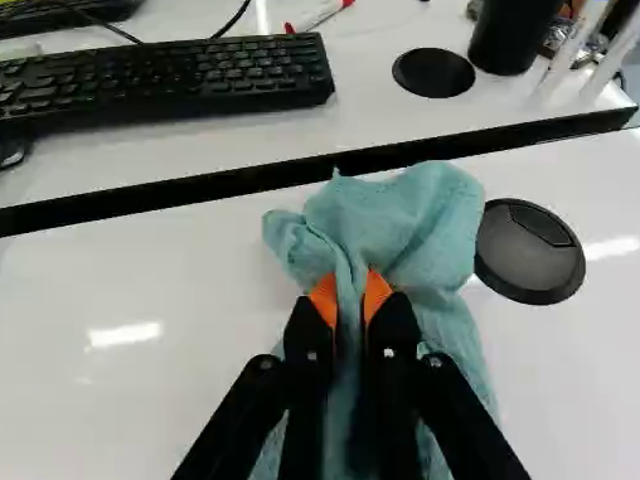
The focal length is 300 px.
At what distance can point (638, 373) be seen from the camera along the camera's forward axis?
16.8 cm

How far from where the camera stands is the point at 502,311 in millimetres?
196

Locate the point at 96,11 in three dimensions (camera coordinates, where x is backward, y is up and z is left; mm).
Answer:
(-408, 300, 293)

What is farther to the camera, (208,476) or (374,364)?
(374,364)

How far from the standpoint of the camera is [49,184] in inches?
11.05

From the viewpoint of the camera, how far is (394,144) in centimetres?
27.2

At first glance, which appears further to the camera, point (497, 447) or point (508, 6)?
point (508, 6)

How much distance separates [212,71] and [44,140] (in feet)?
0.573

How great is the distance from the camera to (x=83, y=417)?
19.0 cm

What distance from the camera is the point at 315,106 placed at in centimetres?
30.5

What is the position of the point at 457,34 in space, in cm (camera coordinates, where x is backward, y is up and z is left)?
(-34.9, 25.4, -17.0)

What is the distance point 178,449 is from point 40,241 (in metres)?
0.200

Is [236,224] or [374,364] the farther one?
[236,224]

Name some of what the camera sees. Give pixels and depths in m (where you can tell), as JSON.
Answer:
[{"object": "black keyboard", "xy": [136, 86], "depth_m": 0.293}, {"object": "white table", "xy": [86, 388], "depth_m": 0.198}, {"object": "red-capped marker", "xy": [321, 13], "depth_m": 0.375}, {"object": "green towel", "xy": [418, 229]}, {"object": "black round cable cover", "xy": [528, 251]}]

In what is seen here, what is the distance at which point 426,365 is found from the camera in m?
0.122

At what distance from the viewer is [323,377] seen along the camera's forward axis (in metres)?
0.118

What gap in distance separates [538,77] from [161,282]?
41.6 cm

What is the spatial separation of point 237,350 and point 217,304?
1.43 inches
